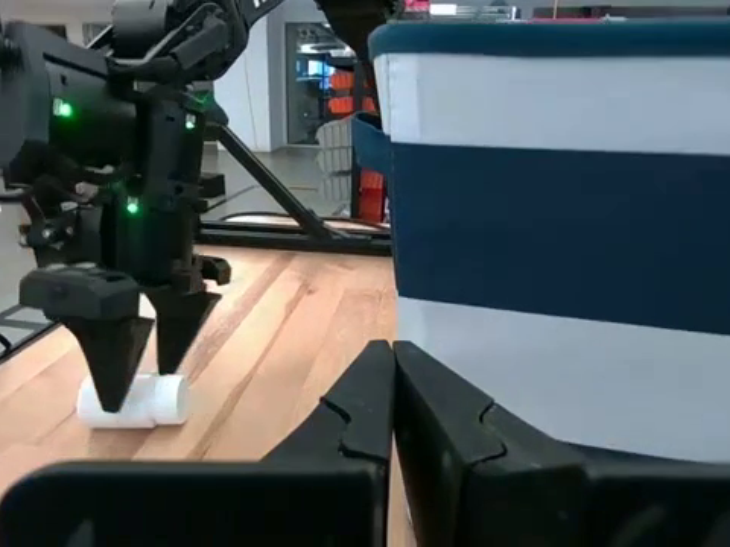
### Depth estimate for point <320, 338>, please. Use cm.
I'd say 50.2cm.

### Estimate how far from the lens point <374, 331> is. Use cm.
Looks like 52.0cm.

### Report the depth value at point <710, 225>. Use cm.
Estimated at 16.5cm.

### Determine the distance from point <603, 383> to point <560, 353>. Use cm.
2.1cm

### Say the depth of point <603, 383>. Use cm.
Depth: 19.9cm.

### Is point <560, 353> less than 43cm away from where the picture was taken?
yep

